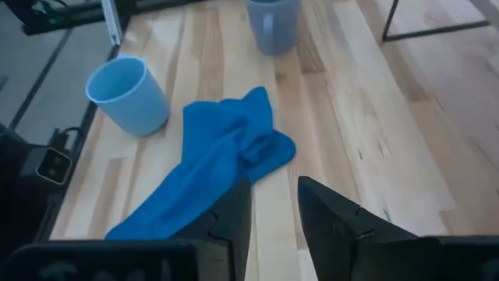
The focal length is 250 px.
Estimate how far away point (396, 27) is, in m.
0.44
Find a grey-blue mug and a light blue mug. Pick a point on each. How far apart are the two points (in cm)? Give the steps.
Grey-blue mug: pixel (273, 14), depth ≈ 37.3 cm
Light blue mug: pixel (139, 115), depth ≈ 35.6 cm
Difference across the image ≈ 24.3 cm
Depth difference = 37.3 − 35.6 = 1.7 cm
Total distance = √(difference across the image² + depth difference²) = √(24.3² + 1.7²) = 24.4 cm
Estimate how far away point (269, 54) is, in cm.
44.9
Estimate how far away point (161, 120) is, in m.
0.39
